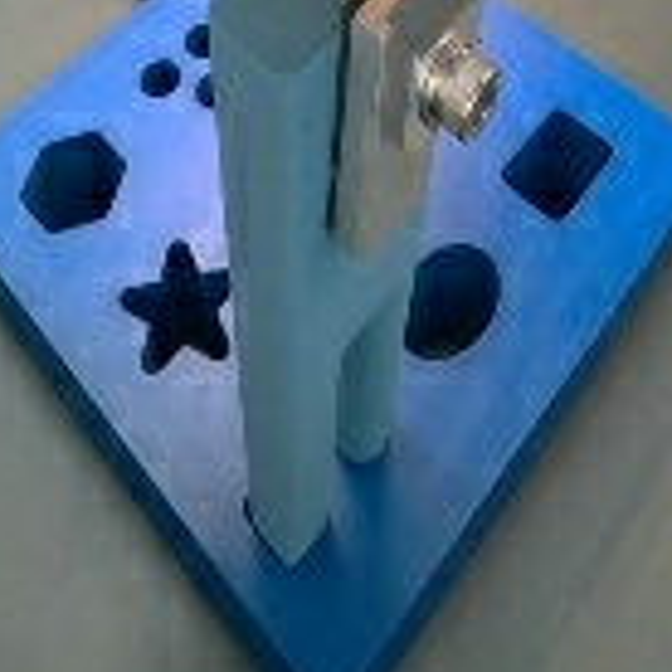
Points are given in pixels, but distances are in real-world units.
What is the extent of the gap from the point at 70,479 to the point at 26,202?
0.285ft

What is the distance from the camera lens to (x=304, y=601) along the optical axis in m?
0.232

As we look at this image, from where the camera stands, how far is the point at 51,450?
0.305 m

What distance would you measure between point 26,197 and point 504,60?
8.18 inches

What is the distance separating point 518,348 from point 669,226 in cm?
7.6

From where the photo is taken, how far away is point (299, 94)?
11.5 cm

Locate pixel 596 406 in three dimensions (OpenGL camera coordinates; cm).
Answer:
(10.6, -2.1, -32.1)

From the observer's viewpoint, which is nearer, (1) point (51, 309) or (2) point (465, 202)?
(1) point (51, 309)

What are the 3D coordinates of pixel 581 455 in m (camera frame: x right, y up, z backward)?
(0.097, -0.035, -0.311)

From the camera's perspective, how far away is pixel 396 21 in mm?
108

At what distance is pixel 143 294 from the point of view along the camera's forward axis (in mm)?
283

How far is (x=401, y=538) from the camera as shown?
0.241m

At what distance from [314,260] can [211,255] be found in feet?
0.470

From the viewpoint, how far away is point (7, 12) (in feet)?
1.385

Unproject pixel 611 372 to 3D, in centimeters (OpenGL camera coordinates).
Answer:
(11.4, -1.1, -32.8)

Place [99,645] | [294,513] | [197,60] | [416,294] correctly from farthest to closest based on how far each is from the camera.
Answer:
[197,60]
[416,294]
[99,645]
[294,513]

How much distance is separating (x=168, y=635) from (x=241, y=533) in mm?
59

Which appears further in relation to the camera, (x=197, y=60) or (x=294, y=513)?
(x=197, y=60)

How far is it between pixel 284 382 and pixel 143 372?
0.357 feet

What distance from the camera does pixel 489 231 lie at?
295 mm

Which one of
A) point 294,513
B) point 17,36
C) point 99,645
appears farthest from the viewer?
point 17,36

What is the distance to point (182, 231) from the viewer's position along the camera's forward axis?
29.1cm
